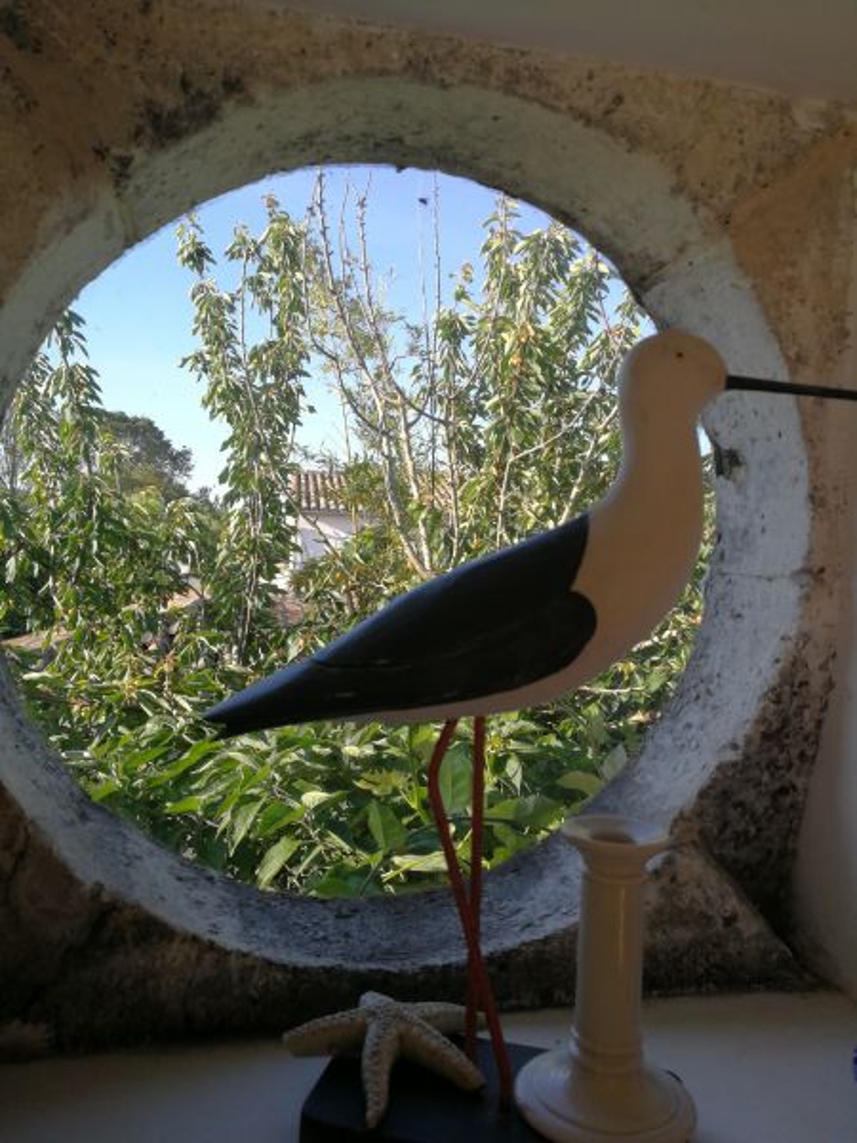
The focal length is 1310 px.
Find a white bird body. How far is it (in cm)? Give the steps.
Pixel: (530, 585)
Opposite edges: (225, 730), (724, 383)
Size in the image = √((724 - 225)² + (730 - 383)²) = 608 px
Actual size ≈ 29.5 cm
Depth = focal length × actual size / size in the image = 1310 × 29.5 / 608 = 63.6 cm
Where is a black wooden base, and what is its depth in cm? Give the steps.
Pixel: (414, 1105)
Opposite edges: (303, 1107), (513, 1109)
Size in the image = √((513 - 303)² + (1109 - 1107)²) = 210 px
Actual size ≈ 10.6 cm
Depth = focal length × actual size / size in the image = 1310 × 10.6 / 210 = 66.1 cm
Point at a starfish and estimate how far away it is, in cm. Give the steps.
Pixel: (389, 1042)
Opposite edges: (284, 1035), (478, 1069)
Size in the image = √((478 - 284)² + (1069 - 1035)²) = 197 px
Actual size ≈ 10.4 cm
Depth = focal length × actual size / size in the image = 1310 × 10.4 / 197 = 69.2 cm
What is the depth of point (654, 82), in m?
0.83
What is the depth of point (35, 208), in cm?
72.8
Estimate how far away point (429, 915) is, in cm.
90.5
